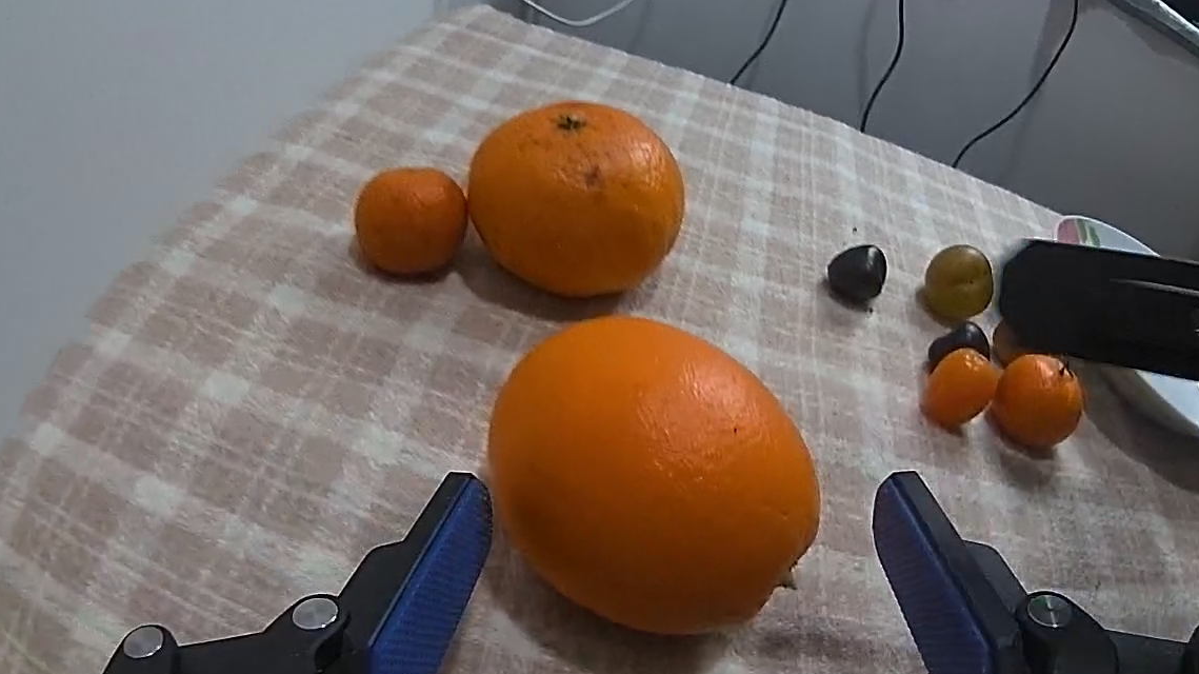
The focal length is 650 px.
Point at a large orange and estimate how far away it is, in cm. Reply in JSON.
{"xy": [653, 478], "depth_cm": 11.2}
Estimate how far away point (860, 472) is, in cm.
19.6
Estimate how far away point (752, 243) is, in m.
0.276
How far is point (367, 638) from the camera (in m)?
0.067
